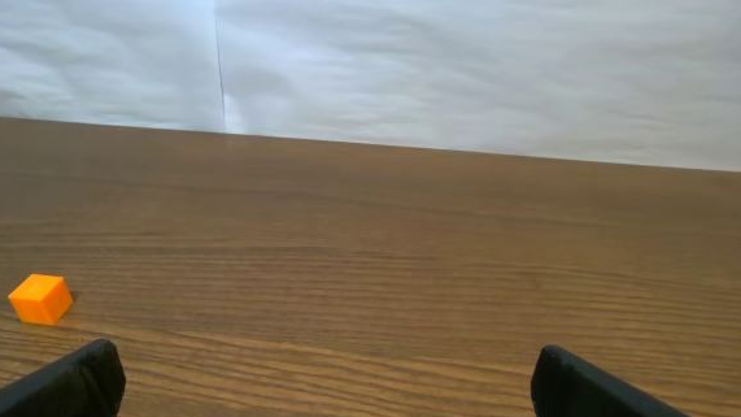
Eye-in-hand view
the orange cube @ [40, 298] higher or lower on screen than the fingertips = higher
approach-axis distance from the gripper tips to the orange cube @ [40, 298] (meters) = 0.17
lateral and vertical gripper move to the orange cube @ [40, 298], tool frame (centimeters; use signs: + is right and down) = (-21, 11)
